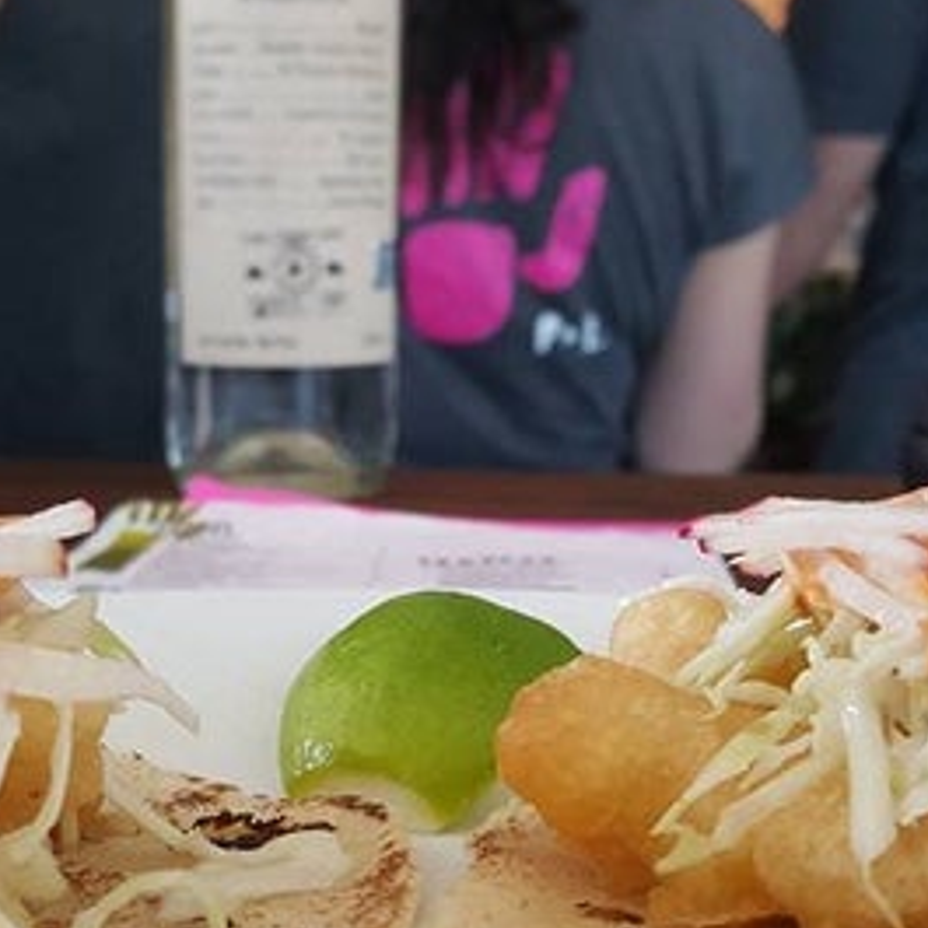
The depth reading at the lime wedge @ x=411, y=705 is 50 cm.
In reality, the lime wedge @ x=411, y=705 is 3 cm wide.
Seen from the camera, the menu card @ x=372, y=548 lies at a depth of 68 cm.
